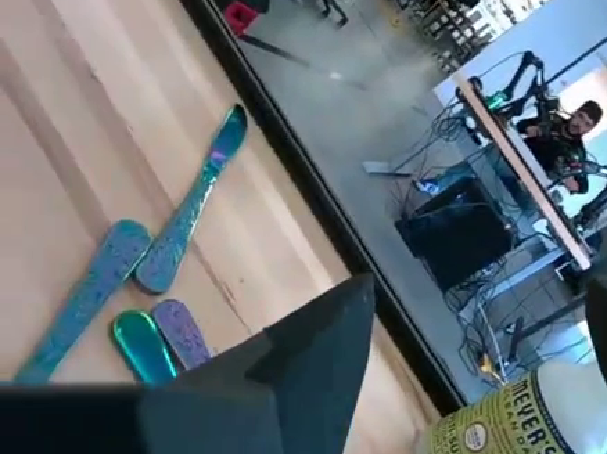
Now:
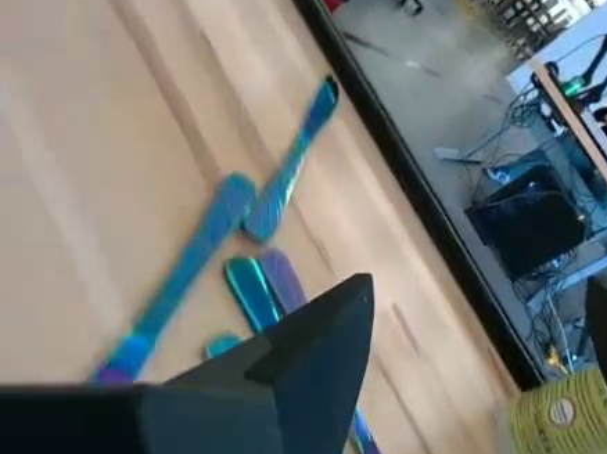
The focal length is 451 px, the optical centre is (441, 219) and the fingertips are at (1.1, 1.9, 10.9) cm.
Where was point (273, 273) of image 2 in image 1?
[170, 326]
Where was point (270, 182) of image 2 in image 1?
[167, 226]
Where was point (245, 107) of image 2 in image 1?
[138, 142]
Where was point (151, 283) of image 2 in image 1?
[23, 350]
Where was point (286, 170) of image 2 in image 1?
[185, 212]
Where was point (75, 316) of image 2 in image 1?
out of view
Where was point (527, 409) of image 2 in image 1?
[443, 435]
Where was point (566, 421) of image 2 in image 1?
[479, 447]
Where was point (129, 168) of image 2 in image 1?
out of view
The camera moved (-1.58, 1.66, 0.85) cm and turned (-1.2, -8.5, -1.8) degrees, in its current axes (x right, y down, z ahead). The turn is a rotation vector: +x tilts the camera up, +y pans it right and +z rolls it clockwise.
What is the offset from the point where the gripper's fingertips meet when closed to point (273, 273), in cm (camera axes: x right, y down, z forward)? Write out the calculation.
Match in image 1: (170, 326)
Lens distortion: small
Corrected for the turn = (170, 326) rotated by (1.2, 8.5, 1.8) degrees = (252, 302)
Parallax in y = 302 − 273 = 29 px
Pixels from centre = 302 − 219 = 83 px
Depth = (focal length × move down − pixels from centre × move ahead) / parallax = (451 × 1.66 − 83 × 0.85) / 29 = (748.66 − 70.55) / 29 = 678.11 / 29 = 23.4 cm
Right of the camera = (x − centre x) × depth / focal length = (273 − 441) × 23.4 / 451 = -8.7 cm
Down from the camera = (y − centre y) × depth / focal length = (273 − 219) × 23.4 / 451 = 2.8 cm
From the fingertips = (right, down, depth) − fingertips = (-8.7, 2.8, 23.4) − (1.1, 1.9, 10.9) = (-9.8, 0.9, 12.5) cm
Is that point where the fingertips would close? no
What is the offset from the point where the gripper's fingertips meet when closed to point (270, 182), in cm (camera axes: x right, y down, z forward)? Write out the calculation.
Match in image 1: (167, 226)
Lens distortion: small
Corrected for the turn = (167, 226) rotated by (1.2, 8.5, 1.8) degrees = (252, 209)
Parallax in y = 209 − 182 = 27 px
Pixels from centre = 209 − 219 = -10 px
Depth = (focal length × move down − pixels from centre × move ahead) / parallax = (451 × 1.66 − (-10) × 0.85) / 27 = (748.66 − (-8.5)) / 27 = 757.16 / 27 = 28.0 cm
Right of the camera = (x − centre x) × depth / focal length = (270 − 441) × 28.0 / 451 = -10.6 cm
Down from the camera = (y − centre y) × depth / focal length = (182 − 219) × 28.0 / 451 = -2.3 cm
From the fingertips = (right, down, depth) − fingertips = (-10.6, -2.3, 28.0) − (1.1, 1.9, 10.9) = (-11.7, -4.2, 17.1) cm
Is that point where the fingertips would close? no
